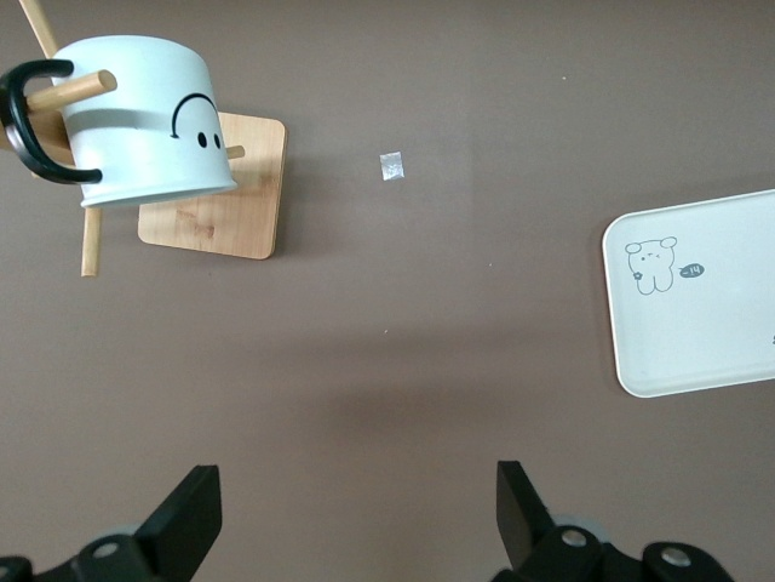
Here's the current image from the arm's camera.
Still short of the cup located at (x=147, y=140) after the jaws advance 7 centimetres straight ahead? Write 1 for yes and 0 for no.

1

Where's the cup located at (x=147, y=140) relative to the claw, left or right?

left

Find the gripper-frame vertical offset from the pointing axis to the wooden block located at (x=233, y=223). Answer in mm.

up: 113 millimetres

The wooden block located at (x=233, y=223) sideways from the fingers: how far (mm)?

left: 175 millimetres

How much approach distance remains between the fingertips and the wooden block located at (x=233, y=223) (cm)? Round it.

39 centimetres

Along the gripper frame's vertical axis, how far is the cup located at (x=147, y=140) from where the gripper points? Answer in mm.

up: 142 millimetres

